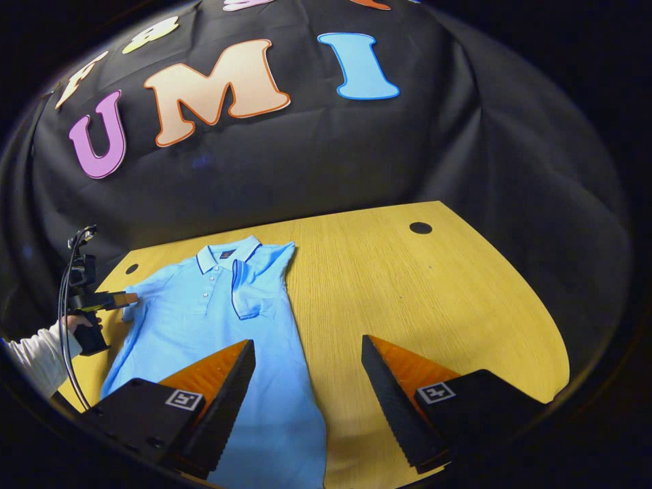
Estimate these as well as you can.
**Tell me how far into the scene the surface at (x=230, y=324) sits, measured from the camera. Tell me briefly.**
Approximately 30.5 cm.

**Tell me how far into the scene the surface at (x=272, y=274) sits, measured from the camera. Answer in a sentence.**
The depth is 38.9 cm.

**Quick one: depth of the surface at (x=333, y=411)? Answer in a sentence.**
I'd estimate 17.8 cm.

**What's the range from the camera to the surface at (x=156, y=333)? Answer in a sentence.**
It's 27.9 cm away.

